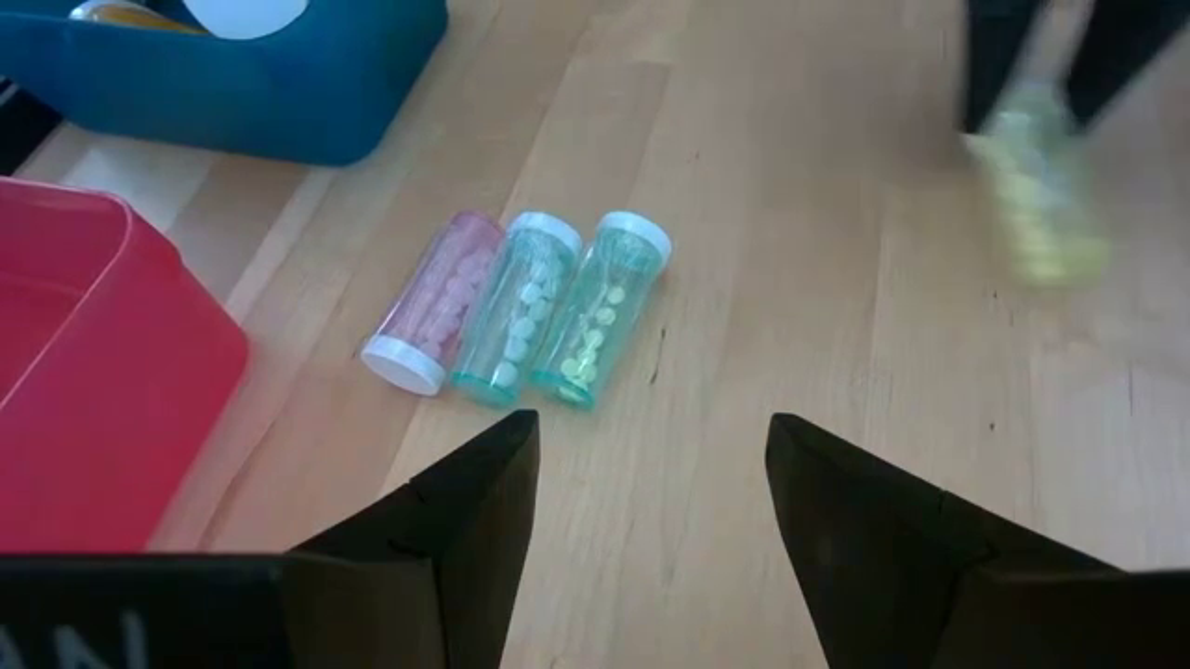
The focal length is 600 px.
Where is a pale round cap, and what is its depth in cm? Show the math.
Pixel: (406, 368)
Endpoints: (364, 345), (441, 384)
Apparent span = sqrt((441 - 364)^2 + (384 - 345)^2) = 86 px
Actual span: about 2.7 cm
Depth = focal length * actual span / apparent span = 600 * 2.7 / 86 = 18.8 cm
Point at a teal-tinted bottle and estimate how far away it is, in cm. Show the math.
Pixel: (625, 259)
Endpoints: (558, 396), (646, 220)
Apparent span = sqrt((646 - 558)^2 + (396 - 220)^2) = 197 px
Actual span: about 6.5 cm
Depth = focal length * actual span / apparent span = 600 * 6.5 / 197 = 19.8 cm
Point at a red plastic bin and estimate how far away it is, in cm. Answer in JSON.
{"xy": [121, 341], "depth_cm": 16.5}
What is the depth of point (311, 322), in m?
0.23
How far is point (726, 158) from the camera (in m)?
0.24
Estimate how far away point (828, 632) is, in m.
0.08
